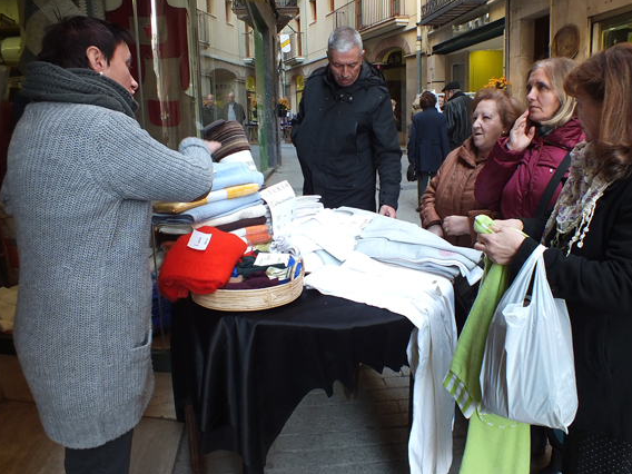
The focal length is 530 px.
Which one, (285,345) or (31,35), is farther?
(31,35)

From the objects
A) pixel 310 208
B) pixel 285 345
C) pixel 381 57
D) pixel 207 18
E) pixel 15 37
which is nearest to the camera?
pixel 285 345

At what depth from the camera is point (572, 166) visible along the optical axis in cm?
169

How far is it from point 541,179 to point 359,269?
97 centimetres

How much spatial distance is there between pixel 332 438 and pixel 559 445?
1.06 m

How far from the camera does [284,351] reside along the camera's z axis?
1.81 metres

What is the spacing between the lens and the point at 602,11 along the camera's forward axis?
8.68m

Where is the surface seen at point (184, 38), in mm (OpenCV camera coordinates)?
(-954, -1439, 3793)

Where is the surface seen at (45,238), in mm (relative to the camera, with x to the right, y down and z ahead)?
(-709, 3, 1400)

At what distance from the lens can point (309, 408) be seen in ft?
9.85

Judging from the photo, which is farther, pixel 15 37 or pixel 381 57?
pixel 381 57

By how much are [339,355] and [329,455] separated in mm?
1005

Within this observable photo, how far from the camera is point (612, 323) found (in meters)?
1.50

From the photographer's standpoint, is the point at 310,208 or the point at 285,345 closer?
the point at 285,345

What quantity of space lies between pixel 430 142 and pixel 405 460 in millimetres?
5896

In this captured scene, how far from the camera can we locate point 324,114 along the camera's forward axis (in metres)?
3.35

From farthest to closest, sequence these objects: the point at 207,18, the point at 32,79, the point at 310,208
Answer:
the point at 207,18
the point at 310,208
the point at 32,79

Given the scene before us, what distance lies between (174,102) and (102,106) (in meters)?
2.24

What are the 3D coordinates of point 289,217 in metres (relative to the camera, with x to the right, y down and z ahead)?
(-0.11, -0.08, 2.27)

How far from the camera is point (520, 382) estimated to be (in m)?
1.50

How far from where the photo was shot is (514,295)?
5.00 ft

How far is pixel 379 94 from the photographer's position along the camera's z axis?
326 centimetres

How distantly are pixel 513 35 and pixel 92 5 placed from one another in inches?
421
